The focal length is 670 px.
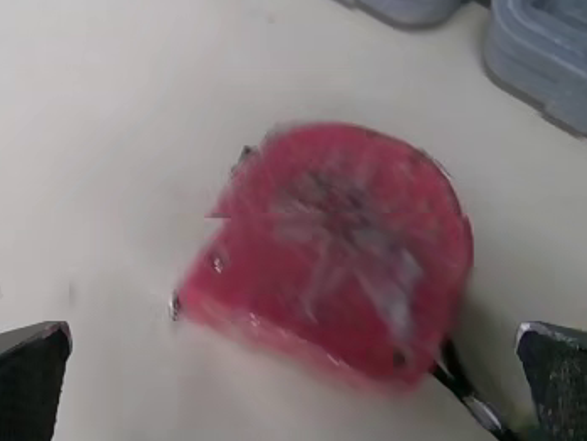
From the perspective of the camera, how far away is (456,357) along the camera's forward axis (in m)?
0.156

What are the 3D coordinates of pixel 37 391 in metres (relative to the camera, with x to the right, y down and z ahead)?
(-0.034, 0.022, 0.083)

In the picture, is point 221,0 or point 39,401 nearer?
point 39,401

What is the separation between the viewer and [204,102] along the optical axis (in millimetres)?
188

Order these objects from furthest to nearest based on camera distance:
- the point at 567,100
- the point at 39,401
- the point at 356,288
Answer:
the point at 567,100 > the point at 356,288 > the point at 39,401

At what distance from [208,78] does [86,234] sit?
0.190 feet

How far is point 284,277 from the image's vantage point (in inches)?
5.84

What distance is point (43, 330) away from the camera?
9.0 centimetres

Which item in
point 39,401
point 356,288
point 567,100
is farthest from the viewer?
point 567,100

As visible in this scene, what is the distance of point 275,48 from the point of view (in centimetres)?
19.8

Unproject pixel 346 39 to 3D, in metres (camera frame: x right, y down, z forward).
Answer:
(0.015, -0.052, 0.201)

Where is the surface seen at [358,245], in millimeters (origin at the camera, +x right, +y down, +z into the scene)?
(14, 6, 152)

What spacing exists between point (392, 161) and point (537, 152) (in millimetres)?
48

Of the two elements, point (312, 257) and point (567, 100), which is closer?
point (312, 257)

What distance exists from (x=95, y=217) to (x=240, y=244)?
0.042 metres

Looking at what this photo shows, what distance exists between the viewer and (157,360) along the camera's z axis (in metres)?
0.151

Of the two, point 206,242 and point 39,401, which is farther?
point 206,242

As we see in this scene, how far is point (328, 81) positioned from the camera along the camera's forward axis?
0.193m

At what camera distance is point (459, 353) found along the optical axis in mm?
157

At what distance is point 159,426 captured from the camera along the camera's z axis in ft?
0.470

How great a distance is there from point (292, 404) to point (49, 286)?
0.217ft
